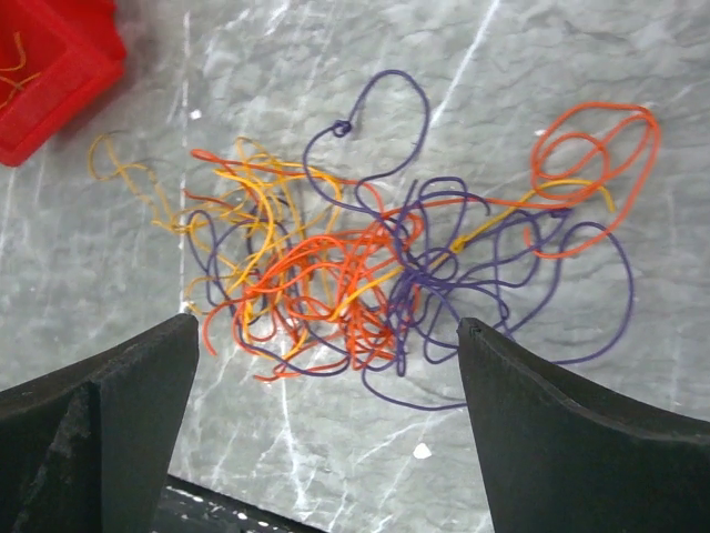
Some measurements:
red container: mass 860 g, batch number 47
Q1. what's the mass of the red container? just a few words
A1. 860 g

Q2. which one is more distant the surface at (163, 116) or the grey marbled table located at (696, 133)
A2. surface at (163, 116)

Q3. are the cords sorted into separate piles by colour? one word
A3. No

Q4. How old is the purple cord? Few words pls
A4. can't tell from the photo

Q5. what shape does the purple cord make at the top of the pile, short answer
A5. a rounded loop

